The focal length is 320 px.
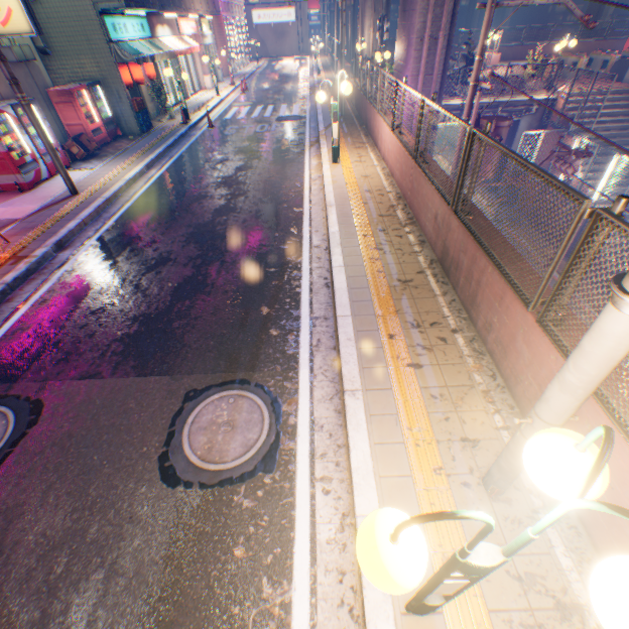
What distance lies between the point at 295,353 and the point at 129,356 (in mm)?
2549

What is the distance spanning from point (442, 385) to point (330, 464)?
5.47 feet

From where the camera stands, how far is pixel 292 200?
9.03 m

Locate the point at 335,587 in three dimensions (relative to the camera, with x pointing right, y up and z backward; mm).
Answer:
(180, -2350, -2781)

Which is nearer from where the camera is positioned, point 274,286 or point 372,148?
point 274,286

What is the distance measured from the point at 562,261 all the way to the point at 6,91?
23.4m

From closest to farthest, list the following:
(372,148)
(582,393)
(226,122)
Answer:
(582,393), (372,148), (226,122)

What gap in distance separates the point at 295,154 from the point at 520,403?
11.5 meters

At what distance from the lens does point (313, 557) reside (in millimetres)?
2954

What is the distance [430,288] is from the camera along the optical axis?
5.43 meters

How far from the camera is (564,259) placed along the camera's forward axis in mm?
16201

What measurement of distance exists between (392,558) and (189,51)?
25.4 m

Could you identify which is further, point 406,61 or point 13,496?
point 406,61

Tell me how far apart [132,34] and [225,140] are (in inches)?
246

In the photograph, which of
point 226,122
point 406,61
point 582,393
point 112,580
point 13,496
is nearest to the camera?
point 582,393

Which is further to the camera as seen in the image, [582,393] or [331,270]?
[331,270]

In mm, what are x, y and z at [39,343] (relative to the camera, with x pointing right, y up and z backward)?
(-4454, -464, -5279)

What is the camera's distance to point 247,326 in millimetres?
5304

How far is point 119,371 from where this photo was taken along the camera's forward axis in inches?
187

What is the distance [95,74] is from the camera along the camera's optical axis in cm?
1346

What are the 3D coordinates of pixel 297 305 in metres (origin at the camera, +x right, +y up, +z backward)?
(-0.29, 0.15, -5.62)

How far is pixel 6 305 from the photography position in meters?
6.05

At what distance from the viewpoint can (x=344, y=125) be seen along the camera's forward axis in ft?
47.0
